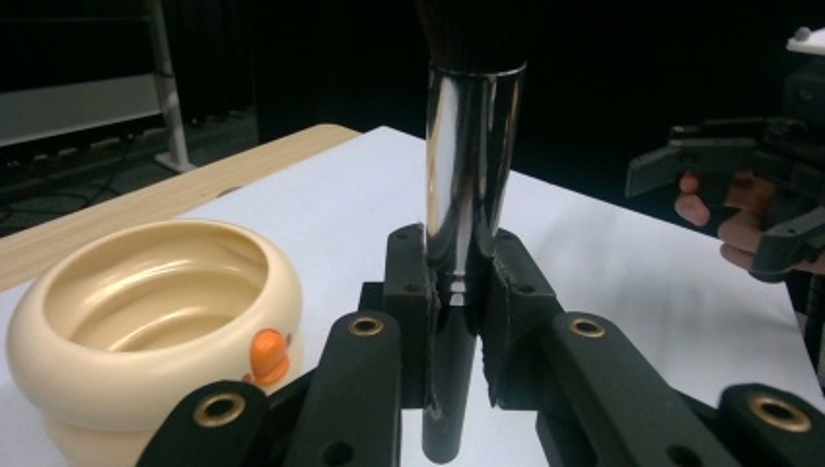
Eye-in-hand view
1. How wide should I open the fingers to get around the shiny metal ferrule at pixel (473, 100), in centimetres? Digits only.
1.4
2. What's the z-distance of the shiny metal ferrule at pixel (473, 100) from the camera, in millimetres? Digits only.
66
